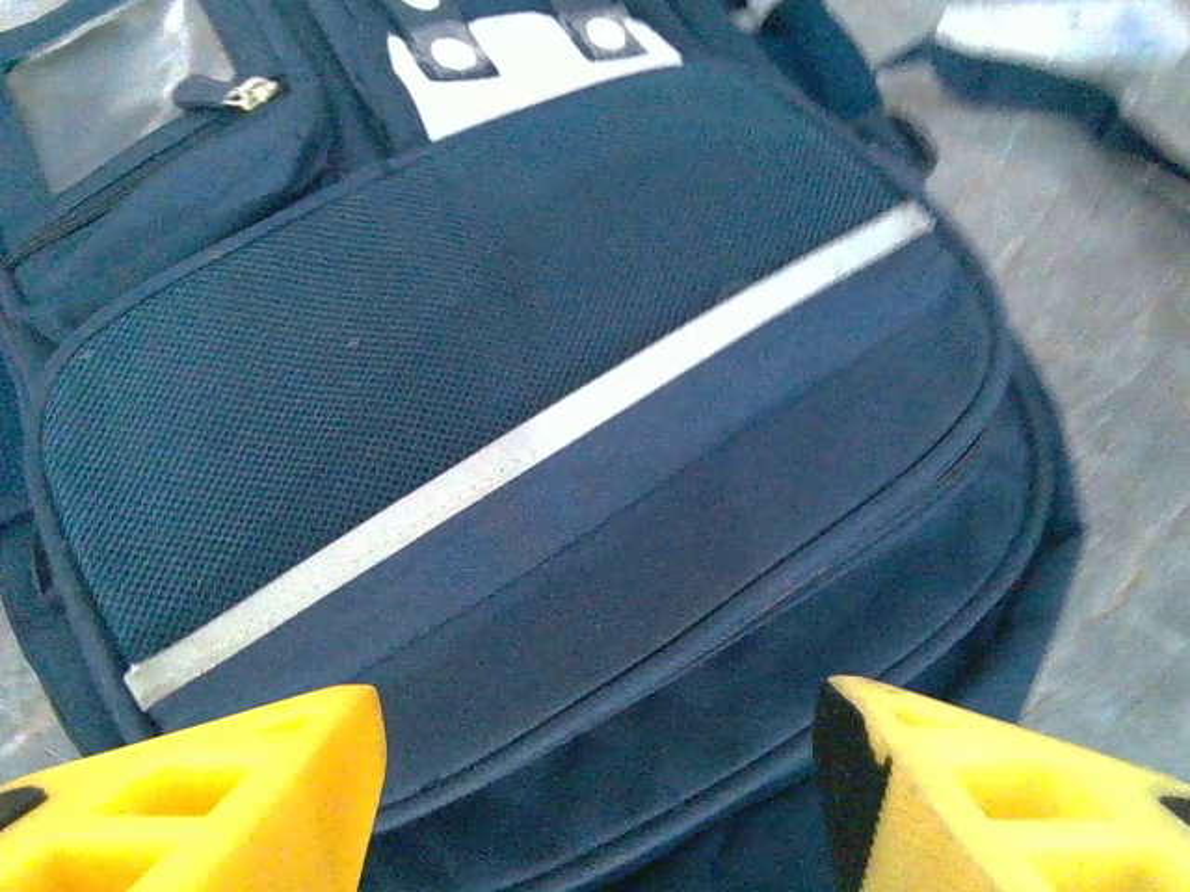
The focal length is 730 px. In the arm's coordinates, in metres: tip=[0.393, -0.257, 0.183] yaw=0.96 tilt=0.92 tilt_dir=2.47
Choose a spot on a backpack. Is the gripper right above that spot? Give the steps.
Backpack: pixel (530, 367)
Spot straight below the gripper: (575, 763)
Error right in the picture ≈ -0.012 m
Error up in the picture ≈ 0.089 m
Picture right, in the arm's axes = (cos(yaw), sin(yaw)) = (cos(0.96), sin(0.96)) = (0.574, 0.819)
Picture up, in the arm's axes = (-sin(yaw), cos(yaw)) = (-0.819, 0.574)
Move = error right × picture right + error up × picture up = -0.012 × (0.574, 0.819) + 0.089 × (-0.819, 0.574) = (-0.080, 0.041) m
Target = tip + move = (0.393, -0.257) + (-0.080, 0.041) = (0.313, -0.216) m
Length of the move = √((-0.080)² + 0.041²) = 0.090 m
Lined up (within 0.02 m)? 0.090 ≥ 0.02, so no
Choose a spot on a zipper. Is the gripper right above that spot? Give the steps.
Zipper: pixel (199, 93)
Spot straight below the gripper: (575, 763)
Error right in the picture ≈ -0.126 m
Error up in the picture ≈ 0.203 m
Picture right, in the arm's axes = (cos(yaw), sin(yaw)) = (cos(0.96), sin(0.96)) = (0.574, 0.819)
Picture up, in the arm's axes = (-sin(yaw), cos(yaw)) = (-0.819, 0.574)
Move = error right × picture right + error up × picture up = -0.126 × (0.574, 0.819) + 0.203 × (-0.819, 0.574) = (-0.239, 0.013) m
Target = tip + move = (0.393, -0.257) + (-0.239, 0.013) = (0.154, -0.244) m
Length of the move = √((-0.239)² + 0.013²) = 0.239 m
Lined up (within 0.02 m)? 0.239 ≥ 0.02, so no
